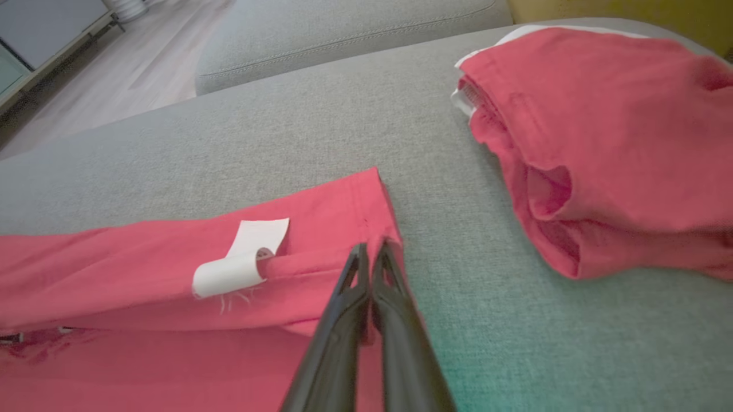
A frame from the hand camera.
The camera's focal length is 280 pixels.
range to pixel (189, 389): 13 cm
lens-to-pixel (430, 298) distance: 14 cm
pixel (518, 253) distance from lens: 14 cm
